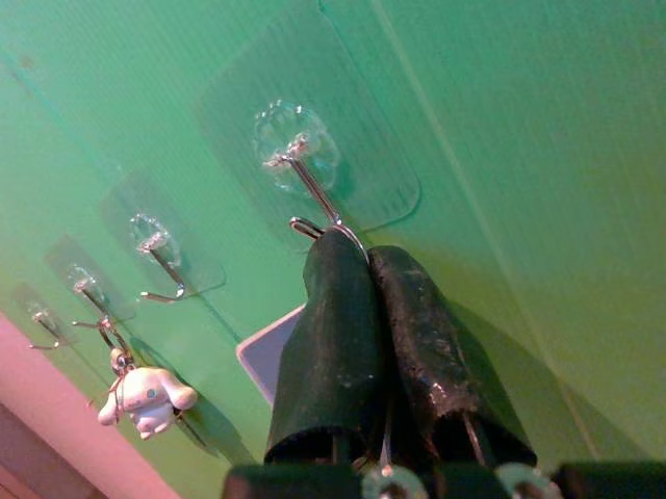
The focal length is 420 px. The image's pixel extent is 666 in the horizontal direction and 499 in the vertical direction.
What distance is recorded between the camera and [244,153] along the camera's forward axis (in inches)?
4.57

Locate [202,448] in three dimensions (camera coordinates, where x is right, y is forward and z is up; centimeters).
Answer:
(-8.8, 28.3, -13.8)

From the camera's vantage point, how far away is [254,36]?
0.313 feet

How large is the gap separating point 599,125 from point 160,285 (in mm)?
172

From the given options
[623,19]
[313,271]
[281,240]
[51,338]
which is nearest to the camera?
[623,19]

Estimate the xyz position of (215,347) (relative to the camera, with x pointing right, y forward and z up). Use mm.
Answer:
(-54, 193, -47)

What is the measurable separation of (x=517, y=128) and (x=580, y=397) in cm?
6.6

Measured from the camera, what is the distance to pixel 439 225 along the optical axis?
9.5cm

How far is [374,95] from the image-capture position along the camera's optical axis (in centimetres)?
8.8

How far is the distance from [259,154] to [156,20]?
4.3 cm

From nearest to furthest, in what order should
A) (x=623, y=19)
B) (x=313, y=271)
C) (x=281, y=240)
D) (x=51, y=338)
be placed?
1. (x=623, y=19)
2. (x=313, y=271)
3. (x=281, y=240)
4. (x=51, y=338)

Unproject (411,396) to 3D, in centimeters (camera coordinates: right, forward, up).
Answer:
(1.1, 6.1, -2.2)

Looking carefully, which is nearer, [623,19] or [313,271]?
[623,19]

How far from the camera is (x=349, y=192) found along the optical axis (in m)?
0.103

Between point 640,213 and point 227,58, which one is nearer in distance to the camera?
point 640,213

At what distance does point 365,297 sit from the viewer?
0.240 feet

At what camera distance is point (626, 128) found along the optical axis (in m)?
0.069

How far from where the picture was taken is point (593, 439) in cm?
10.3

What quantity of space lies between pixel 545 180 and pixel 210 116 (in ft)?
0.282

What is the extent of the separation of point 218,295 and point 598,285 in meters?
0.128

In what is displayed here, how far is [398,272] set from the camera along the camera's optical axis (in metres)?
0.085

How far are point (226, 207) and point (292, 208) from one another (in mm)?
29

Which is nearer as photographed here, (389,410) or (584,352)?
(389,410)
